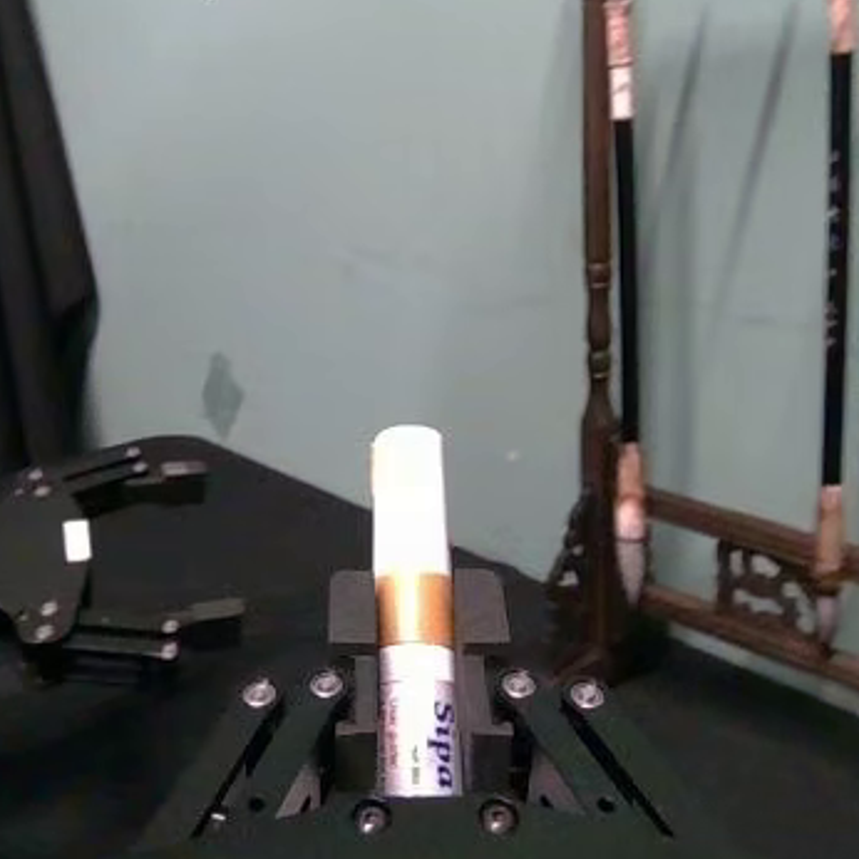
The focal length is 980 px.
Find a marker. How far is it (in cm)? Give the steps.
Position in the image: (420, 758)
Opposite edges: (379, 611), (451, 610)
Size in pixels = √((451 - 379)² + (611 - 610)²) = 72 px
Actual size ≈ 1.1 cm
Depth = focal length × actual size / size in pixels = 980 × 1.1 / 72 = 15.0 cm
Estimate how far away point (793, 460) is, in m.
0.437
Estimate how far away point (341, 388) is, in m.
0.695
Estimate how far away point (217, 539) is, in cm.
65.4
